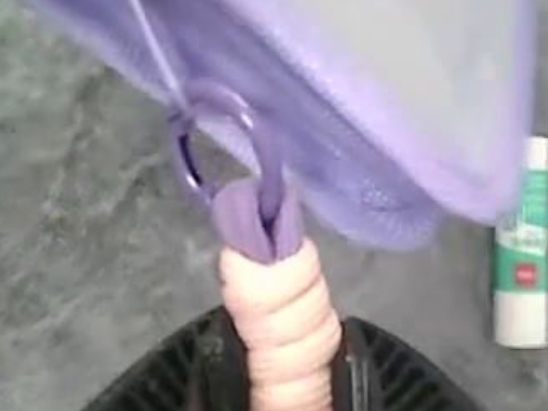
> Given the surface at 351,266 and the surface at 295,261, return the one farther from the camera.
The surface at 351,266 is farther.
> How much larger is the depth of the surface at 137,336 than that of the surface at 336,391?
16.6 cm behind.
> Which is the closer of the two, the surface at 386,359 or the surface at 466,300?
The surface at 386,359, I think.
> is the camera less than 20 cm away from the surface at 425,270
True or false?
False.
